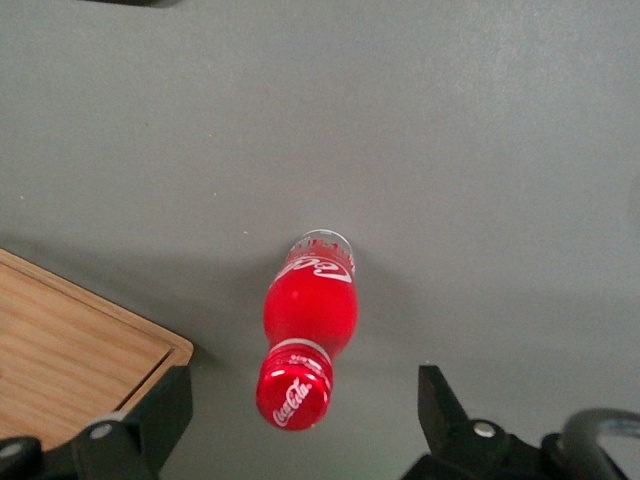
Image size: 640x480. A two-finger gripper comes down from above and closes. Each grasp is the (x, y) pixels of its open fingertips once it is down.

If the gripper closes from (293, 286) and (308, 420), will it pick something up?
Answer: Yes

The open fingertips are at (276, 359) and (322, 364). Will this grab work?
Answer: No

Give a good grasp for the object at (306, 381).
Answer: [[243, 347], [356, 366]]

